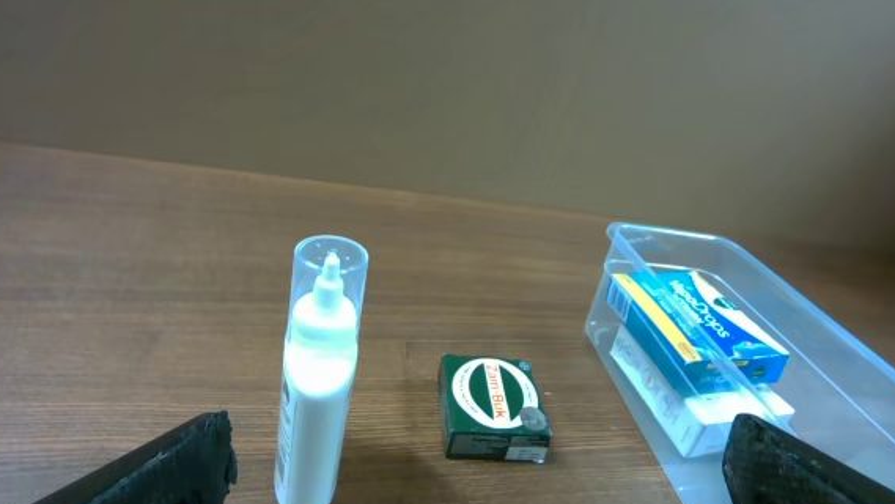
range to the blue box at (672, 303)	37 cm
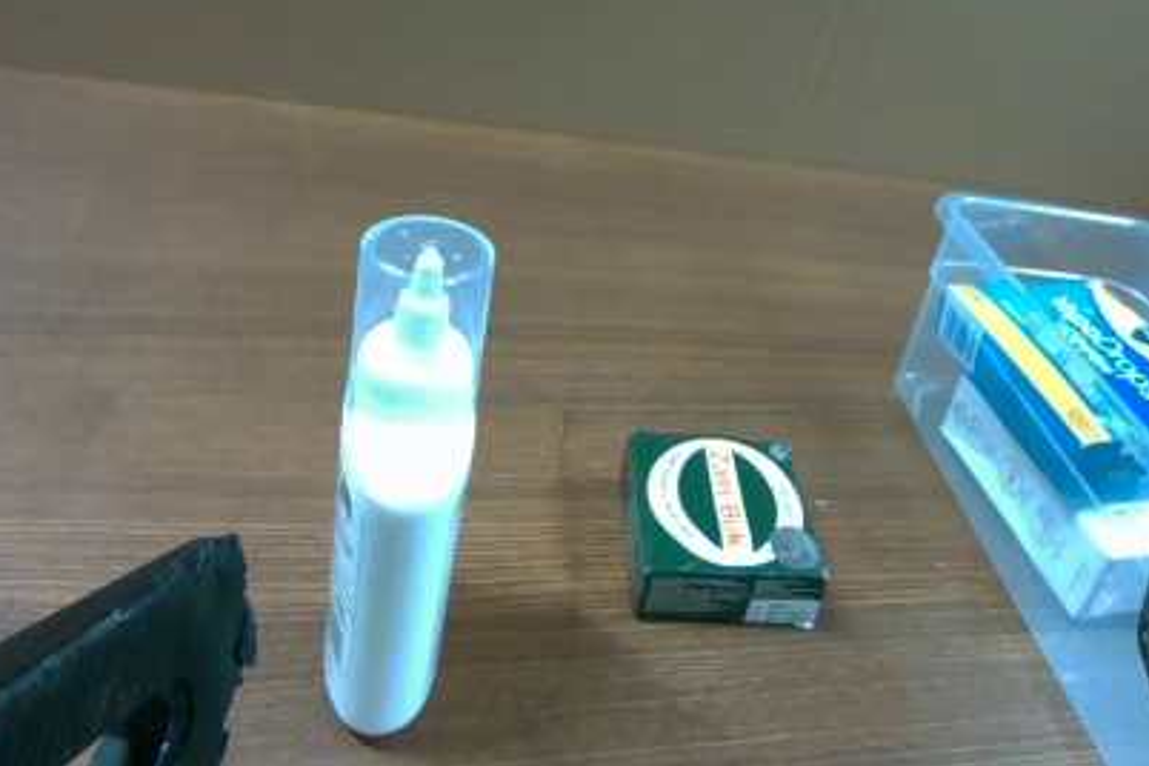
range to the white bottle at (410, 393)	20 cm
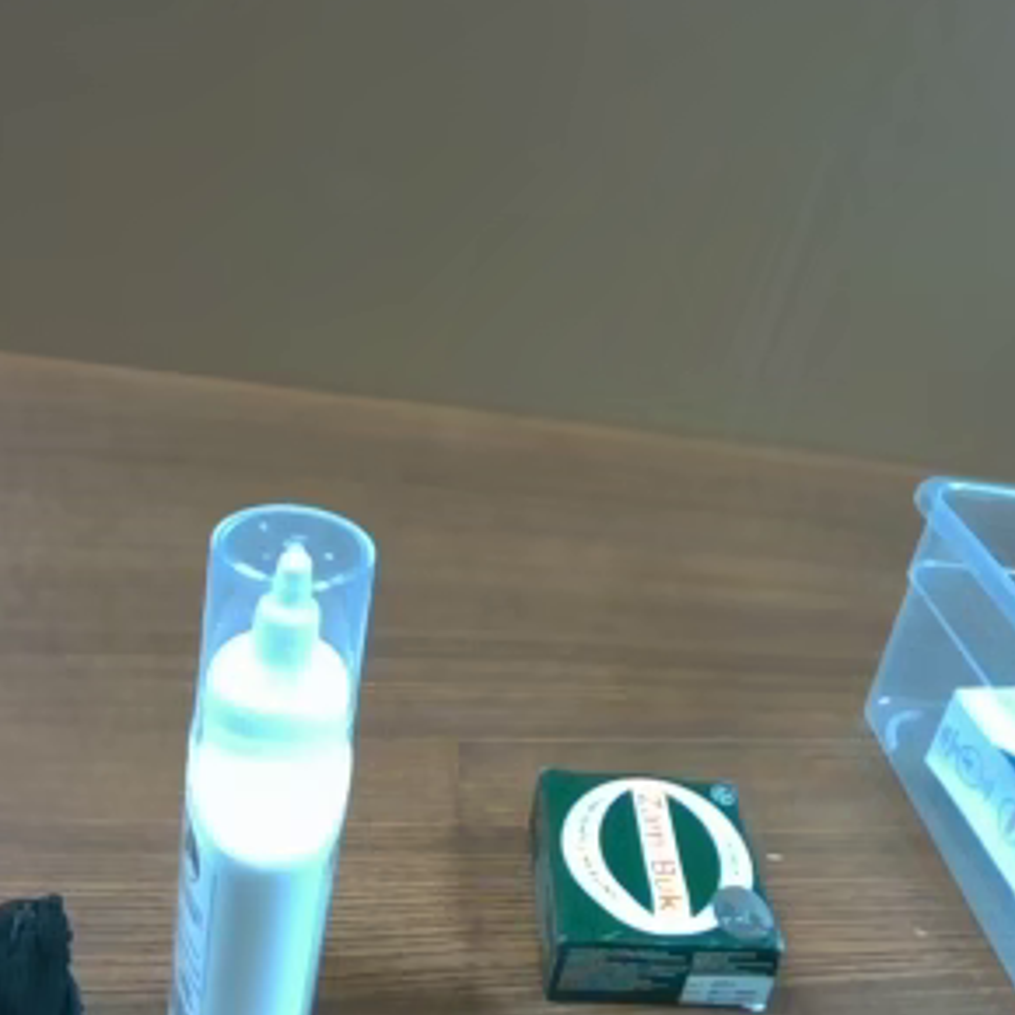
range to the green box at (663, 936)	30 cm
